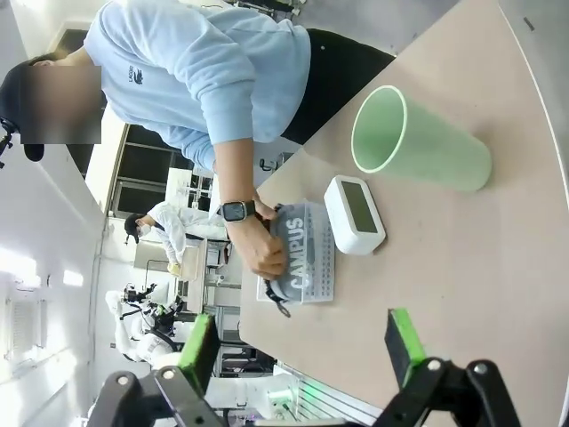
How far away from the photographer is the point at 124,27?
559mm

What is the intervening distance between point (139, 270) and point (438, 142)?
5.960 meters

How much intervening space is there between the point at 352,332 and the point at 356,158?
353 mm

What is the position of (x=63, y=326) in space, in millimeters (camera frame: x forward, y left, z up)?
(3360, 2919, -1394)

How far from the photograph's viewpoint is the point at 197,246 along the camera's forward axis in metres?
2.658

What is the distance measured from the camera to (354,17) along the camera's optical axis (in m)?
2.387

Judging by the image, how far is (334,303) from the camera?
0.618 meters

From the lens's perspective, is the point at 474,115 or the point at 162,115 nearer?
the point at 474,115

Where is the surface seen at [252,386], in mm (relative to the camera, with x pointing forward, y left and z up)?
(995, 114, -566)

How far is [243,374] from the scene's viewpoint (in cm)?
260.3

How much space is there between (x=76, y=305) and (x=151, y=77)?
463.2cm

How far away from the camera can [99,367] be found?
455.8cm

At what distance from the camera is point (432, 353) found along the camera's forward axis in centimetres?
37.1

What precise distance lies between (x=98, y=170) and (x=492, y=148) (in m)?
6.314

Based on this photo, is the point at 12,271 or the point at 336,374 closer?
the point at 336,374

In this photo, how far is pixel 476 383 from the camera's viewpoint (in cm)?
7.8

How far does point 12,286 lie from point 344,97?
2961 mm

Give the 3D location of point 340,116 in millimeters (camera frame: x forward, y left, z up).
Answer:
(708, -126, 240)

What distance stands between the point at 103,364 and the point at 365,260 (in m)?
5.793

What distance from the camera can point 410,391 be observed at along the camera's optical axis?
0.264 ft

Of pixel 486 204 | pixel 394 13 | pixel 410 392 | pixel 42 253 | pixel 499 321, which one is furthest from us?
pixel 42 253

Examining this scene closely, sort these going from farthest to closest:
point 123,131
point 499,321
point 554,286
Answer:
point 123,131 > point 499,321 > point 554,286

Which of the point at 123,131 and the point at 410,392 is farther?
the point at 123,131
